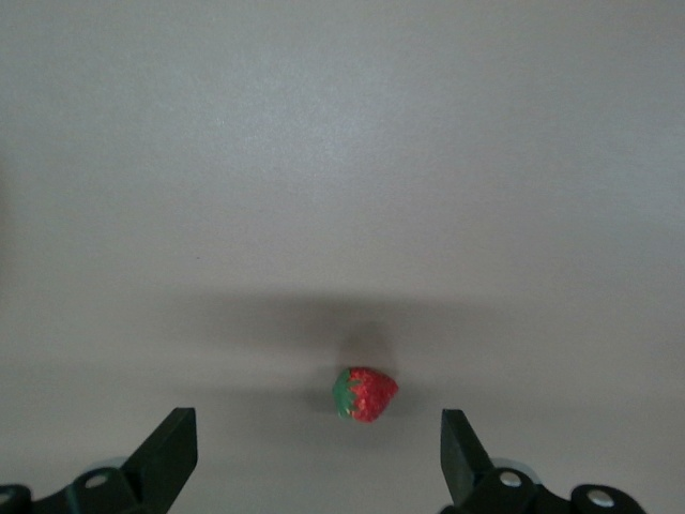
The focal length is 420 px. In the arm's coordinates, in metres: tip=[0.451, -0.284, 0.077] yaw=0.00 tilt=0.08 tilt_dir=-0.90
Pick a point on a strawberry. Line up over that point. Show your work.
Strawberry: at (362, 390)
Spot straight below the gripper: (321, 345)
Offset right in the image ≈ 0.022 m
Offset up in the image ≈ -0.018 m
Image right, in the arm's axes = (cos(yaw), sin(yaw)) = (cos(0.00), sin(0.00)) = (1.000, 0.000)
Image up, in the arm's axes = (-sin(yaw), cos(yaw)) = (0.000, 1.000)
Move = offset right × image right + offset up × image up = 0.022 × (1.000, 0.000) + (-0.018) × (0.000, 1.000) = (0.022, -0.018) m
Goal = tip + move = (0.451, -0.284) + (0.022, -0.018) = (0.473, -0.302) m
Length of the move = √(0.022² + (-0.018)²) = 0.028 m
Lined up before moving (within 0.02 m)? 0.028 ≥ 0.02, so no
